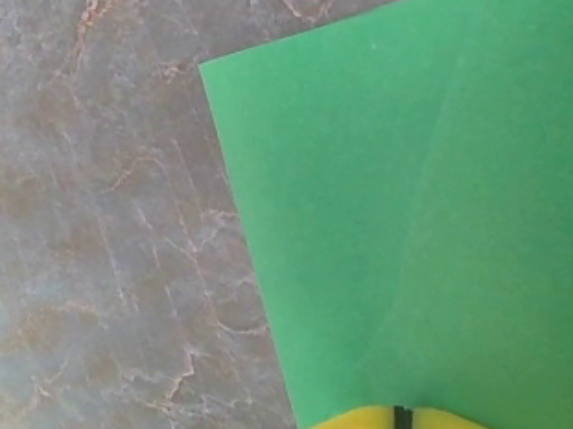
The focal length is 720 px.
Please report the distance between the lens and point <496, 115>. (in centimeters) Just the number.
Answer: 6.8
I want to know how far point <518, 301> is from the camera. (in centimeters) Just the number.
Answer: 7.2
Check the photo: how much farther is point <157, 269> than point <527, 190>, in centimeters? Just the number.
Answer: 7.5
